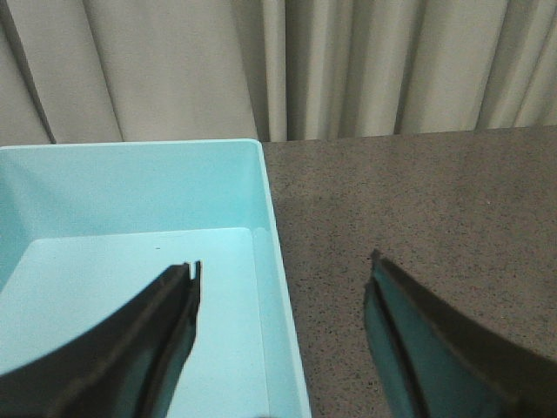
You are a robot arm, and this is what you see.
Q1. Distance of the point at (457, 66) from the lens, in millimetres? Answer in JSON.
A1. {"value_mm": 594}

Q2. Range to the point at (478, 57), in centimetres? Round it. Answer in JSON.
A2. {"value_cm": 59}

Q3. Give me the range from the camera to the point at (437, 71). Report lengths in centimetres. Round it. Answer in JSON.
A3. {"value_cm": 60}

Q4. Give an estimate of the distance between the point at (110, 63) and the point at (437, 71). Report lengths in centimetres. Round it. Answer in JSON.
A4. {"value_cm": 43}

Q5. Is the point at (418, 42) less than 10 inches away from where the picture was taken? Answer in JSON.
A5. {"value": false}

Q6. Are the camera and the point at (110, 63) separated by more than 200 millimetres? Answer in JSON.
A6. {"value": true}

